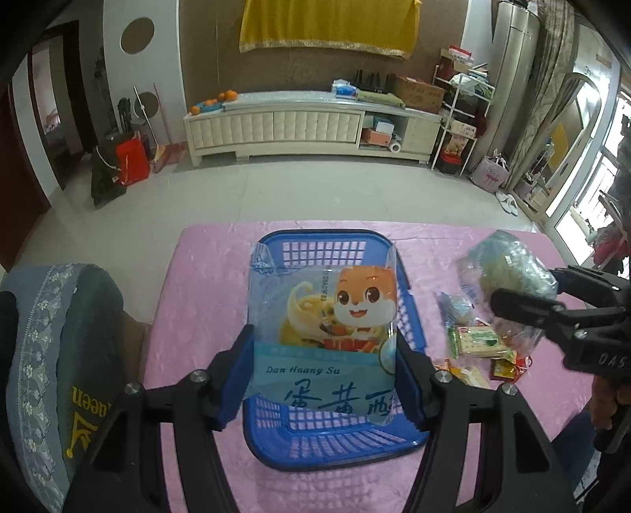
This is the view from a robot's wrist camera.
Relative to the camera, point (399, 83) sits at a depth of 1.23 metres.
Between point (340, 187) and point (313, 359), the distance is 1.30 metres.
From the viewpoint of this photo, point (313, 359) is 0.10 metres away.
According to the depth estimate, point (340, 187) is 1.31 metres from the camera.
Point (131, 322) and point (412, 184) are 1.59 metres apart.
